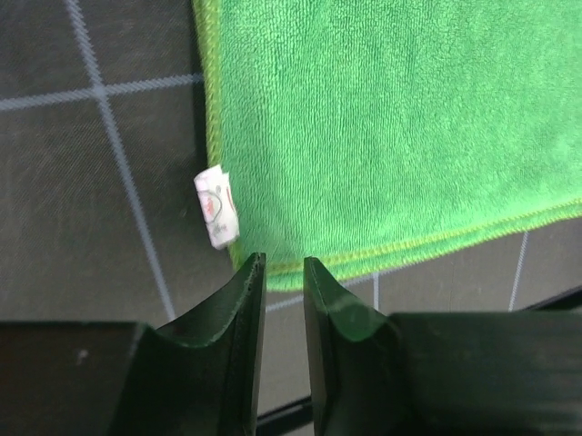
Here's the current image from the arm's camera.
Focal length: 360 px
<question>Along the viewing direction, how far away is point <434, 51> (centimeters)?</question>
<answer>The camera is separated from point <434, 51> by 15.3 centimeters.</answer>
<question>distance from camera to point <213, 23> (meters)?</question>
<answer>The distance between the lens and point <213, 23> is 0.116 meters.</answer>
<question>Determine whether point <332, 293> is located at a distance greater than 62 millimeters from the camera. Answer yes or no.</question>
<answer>yes</answer>
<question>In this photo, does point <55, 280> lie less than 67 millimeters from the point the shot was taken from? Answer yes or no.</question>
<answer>no</answer>
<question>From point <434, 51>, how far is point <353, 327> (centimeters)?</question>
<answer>Measured in 3D, the distance from point <434, 51> to point <353, 327> is 13.4 centimeters.</answer>
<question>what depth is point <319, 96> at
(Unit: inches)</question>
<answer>Point <319, 96> lies at roughly 5.5 inches from the camera.</answer>
